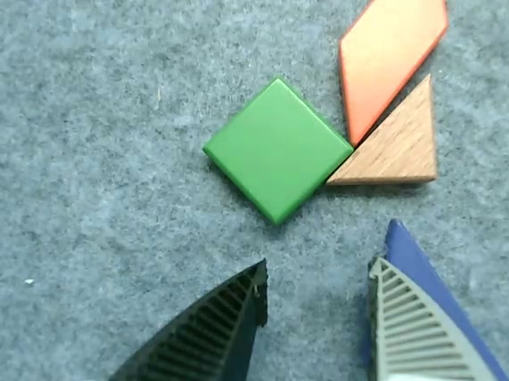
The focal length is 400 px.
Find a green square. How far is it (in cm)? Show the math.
Pixel: (278, 150)
Endpoints: (240, 113), (315, 188)
Span in the image = sqrt((315 - 240)**2 + (188 - 113)**2) = 106 px
True span ~ 3.4 cm
Distance = focal length * true span / span in the image = 400 * 3.4 / 106 = 12.8 cm
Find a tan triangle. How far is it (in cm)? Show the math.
Pixel: (397, 153)
Endpoints: (377, 128), (431, 180)
Span in the image = sqrt((431 - 377)**2 + (180 - 128)**2) = 75 px
True span ~ 2.4 cm
Distance = focal length * true span / span in the image = 400 * 2.4 / 75 = 12.8 cm
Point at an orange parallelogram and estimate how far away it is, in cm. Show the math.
Pixel: (385, 46)
Endpoints: (346, 32), (408, 80)
Span in the image = sqrt((408 - 346)**2 + (80 - 32)**2) = 78 px
True span ~ 2.5 cm
Distance = focal length * true span / span in the image = 400 * 2.5 / 78 = 12.8 cm
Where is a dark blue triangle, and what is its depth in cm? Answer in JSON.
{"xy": [405, 254], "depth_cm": 12.4}
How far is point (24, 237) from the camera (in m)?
0.138
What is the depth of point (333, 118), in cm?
13.8
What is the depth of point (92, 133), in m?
0.140
